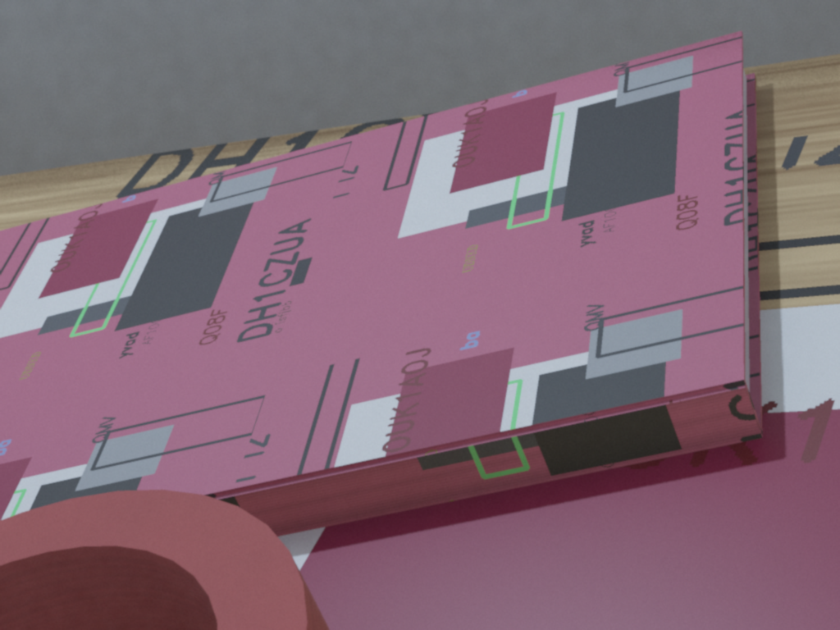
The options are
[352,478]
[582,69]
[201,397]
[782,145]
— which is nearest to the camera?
[352,478]

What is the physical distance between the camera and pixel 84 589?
0.998ft

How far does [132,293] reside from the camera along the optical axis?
1.479 feet

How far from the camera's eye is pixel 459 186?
436 millimetres

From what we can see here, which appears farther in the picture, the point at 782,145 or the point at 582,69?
the point at 582,69

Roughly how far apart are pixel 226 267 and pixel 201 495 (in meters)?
0.15

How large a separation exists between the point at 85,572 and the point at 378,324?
11.2cm

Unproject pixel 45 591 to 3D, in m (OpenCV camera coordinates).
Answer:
(-0.060, 0.044, 0.305)

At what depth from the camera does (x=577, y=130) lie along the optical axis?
0.44 m

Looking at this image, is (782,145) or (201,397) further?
(782,145)

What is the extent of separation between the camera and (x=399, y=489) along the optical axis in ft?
1.18

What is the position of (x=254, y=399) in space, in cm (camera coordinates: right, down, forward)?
(-3.4, 1.7, 39.0)

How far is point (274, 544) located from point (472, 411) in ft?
0.28

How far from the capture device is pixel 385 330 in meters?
0.39

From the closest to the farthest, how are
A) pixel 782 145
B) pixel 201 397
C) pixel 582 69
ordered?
pixel 201 397 < pixel 782 145 < pixel 582 69

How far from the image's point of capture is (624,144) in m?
0.42

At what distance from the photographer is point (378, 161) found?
1.518 ft

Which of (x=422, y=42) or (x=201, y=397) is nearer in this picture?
(x=201, y=397)

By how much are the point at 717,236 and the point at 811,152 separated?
2.04 inches

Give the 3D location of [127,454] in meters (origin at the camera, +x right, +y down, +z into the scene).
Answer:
(-0.059, 0.028, 0.390)

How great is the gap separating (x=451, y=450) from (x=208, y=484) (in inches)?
1.99

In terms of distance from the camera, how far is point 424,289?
1.319 feet

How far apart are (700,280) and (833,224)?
4.0 cm
